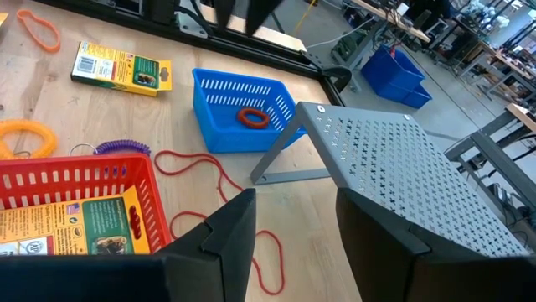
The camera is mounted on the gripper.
Query: Would shifting the gripper to the right, as the camera sees it, shrink its sideways misalignment with the yellow packet @ [84, 220]?
Result: No.
Query: Camera's-eye view: which sideways move, left or right, would carry the gripper clear of the yellow packet @ [84, 220]?
Result: Right.
Query: Relative to the red basket @ [79, 181], is the camera's pointing error a rightward one?
Result: Yes.
